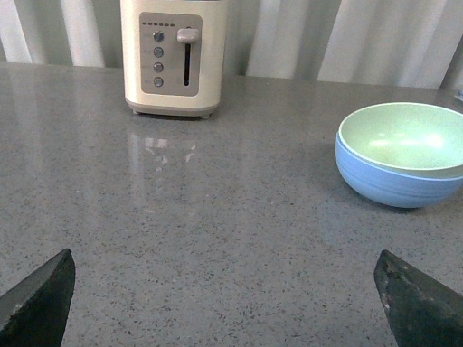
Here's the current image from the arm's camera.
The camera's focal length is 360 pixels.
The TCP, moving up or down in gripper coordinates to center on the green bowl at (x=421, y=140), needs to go 9.4 centimetres down.
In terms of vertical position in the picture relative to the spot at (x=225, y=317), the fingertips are further up.
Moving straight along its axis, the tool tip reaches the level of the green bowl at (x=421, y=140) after 31.5 centimetres.
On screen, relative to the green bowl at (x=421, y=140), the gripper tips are lower.
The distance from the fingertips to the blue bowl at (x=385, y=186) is 31.7 centimetres.
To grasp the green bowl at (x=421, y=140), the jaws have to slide right.
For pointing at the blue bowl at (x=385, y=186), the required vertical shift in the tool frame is down.
